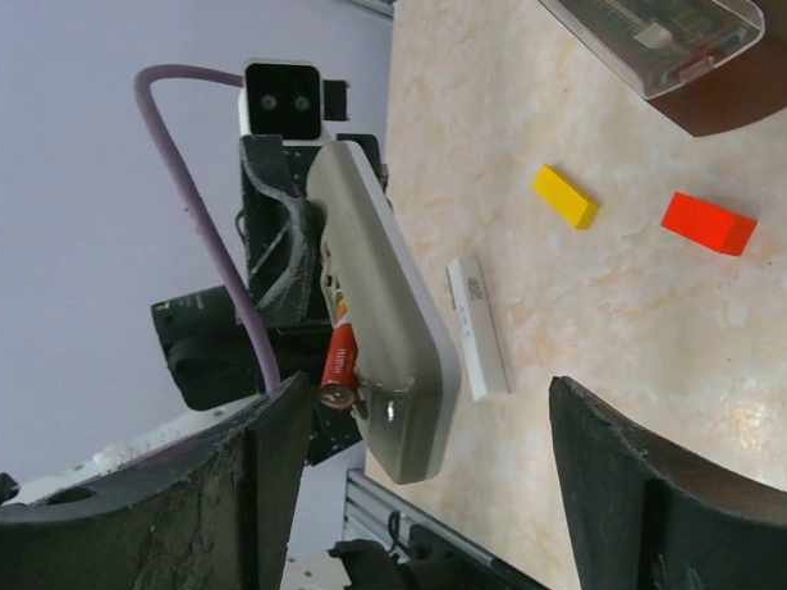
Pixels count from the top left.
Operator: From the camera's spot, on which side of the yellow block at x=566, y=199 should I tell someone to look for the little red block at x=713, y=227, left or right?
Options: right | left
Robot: right
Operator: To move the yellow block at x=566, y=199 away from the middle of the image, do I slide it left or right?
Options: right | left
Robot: right
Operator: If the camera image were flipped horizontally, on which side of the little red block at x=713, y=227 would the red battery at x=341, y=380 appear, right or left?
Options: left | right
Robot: right
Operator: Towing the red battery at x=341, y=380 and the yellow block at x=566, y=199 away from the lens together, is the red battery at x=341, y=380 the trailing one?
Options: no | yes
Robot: yes
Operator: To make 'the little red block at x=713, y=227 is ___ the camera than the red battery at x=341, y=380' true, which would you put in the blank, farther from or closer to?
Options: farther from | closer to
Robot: farther from
